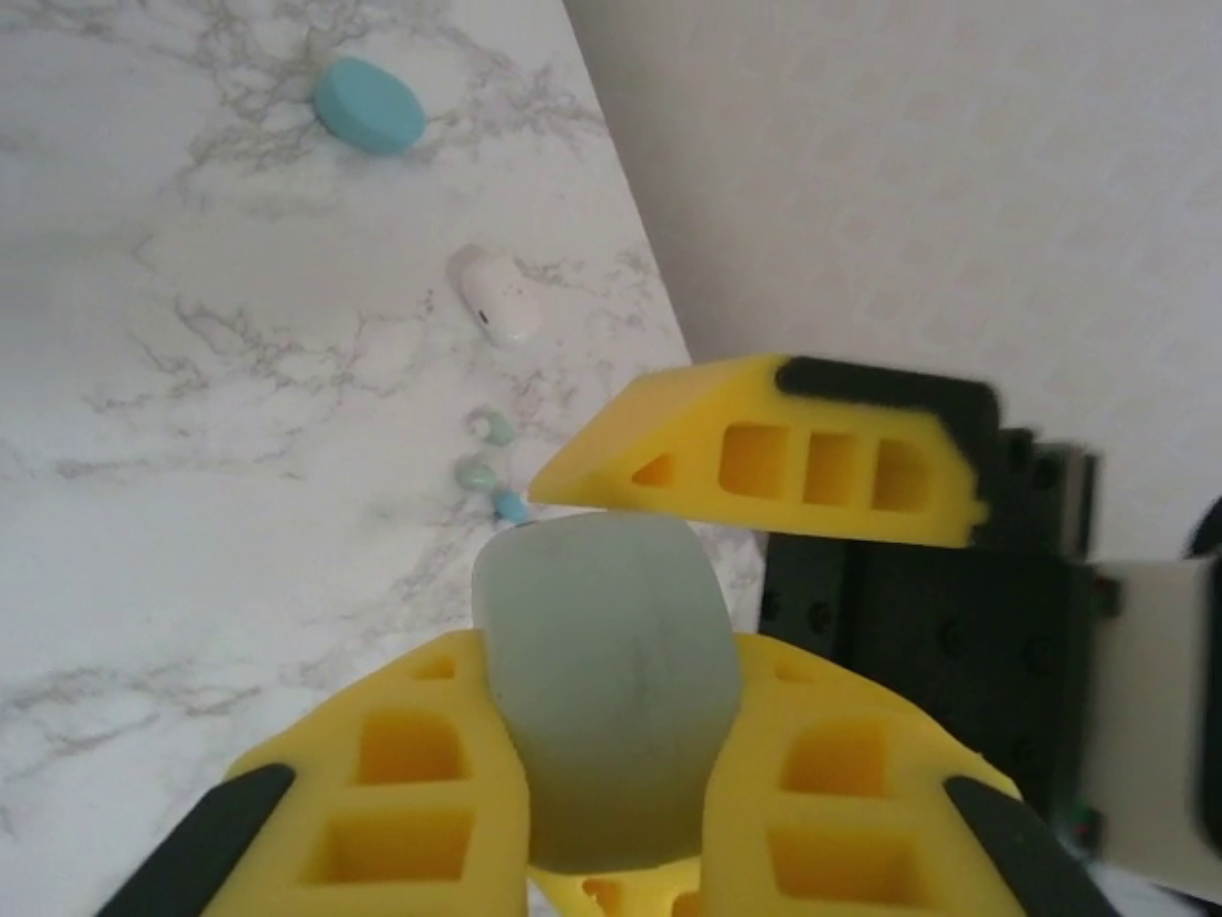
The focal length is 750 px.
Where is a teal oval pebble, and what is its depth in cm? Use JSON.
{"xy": [367, 106], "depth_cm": 39.6}
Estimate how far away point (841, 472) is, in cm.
11.0
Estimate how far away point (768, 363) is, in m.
0.11
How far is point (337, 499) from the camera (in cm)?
36.0
